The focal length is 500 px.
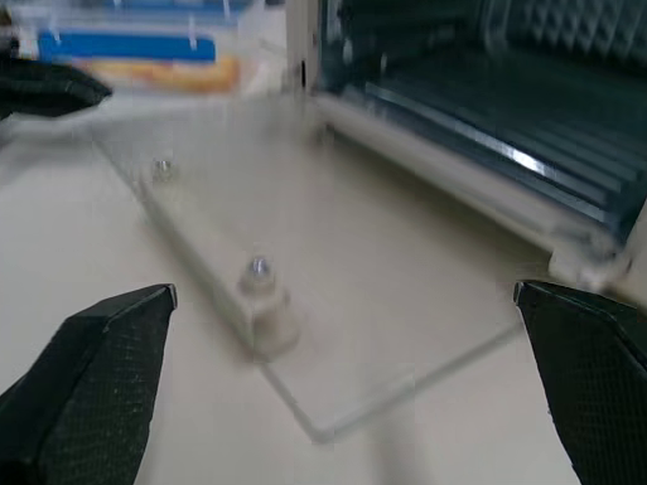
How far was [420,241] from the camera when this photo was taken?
0.871ft

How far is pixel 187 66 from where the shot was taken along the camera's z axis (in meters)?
0.44

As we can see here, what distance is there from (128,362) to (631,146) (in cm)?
29.5

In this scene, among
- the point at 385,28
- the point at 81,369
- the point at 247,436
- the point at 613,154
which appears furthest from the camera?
the point at 385,28

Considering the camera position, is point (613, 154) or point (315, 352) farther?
point (613, 154)

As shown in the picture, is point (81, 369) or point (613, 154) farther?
point (613, 154)

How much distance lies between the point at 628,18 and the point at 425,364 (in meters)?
0.32

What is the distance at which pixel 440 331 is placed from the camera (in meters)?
0.21

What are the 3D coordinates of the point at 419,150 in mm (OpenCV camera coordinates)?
(54, -52, 281)

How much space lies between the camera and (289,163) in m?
0.35

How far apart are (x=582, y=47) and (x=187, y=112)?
328 mm

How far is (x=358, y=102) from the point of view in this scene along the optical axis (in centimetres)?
33.6

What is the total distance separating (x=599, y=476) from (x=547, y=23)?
1.378 feet

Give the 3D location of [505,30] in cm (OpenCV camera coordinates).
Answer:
(15.8, -18.4, 43.5)

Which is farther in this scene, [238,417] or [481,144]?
[481,144]

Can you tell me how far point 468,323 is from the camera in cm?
21.4

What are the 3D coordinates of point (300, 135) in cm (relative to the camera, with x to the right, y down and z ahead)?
(-1.8, -8.4, 39.6)

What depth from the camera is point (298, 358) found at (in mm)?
200

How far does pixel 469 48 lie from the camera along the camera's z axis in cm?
43.4

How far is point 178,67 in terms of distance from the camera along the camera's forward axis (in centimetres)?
44.3

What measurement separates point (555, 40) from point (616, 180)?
21.0 centimetres

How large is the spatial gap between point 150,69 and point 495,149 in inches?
12.48

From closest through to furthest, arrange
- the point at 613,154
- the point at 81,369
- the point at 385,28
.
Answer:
the point at 81,369 → the point at 613,154 → the point at 385,28
